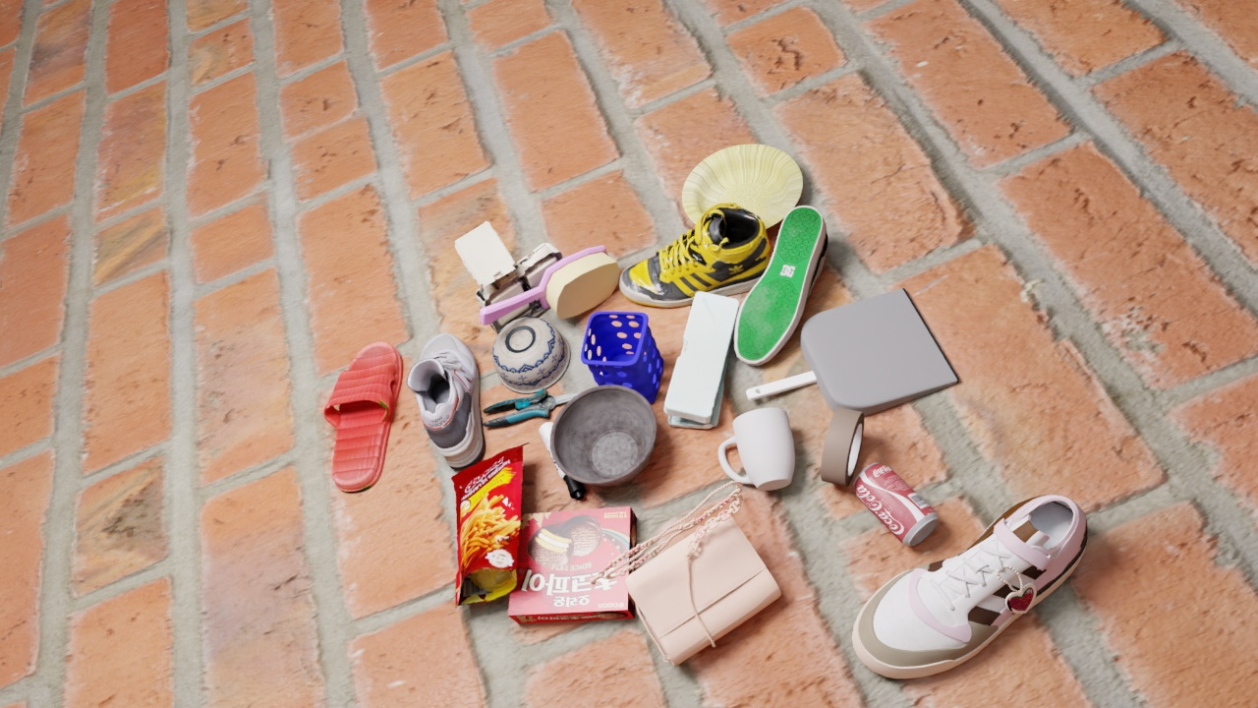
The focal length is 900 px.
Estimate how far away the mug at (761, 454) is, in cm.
115.2
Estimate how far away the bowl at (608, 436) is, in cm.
120.6
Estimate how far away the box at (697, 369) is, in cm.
124.9
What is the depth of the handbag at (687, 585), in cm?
101.1
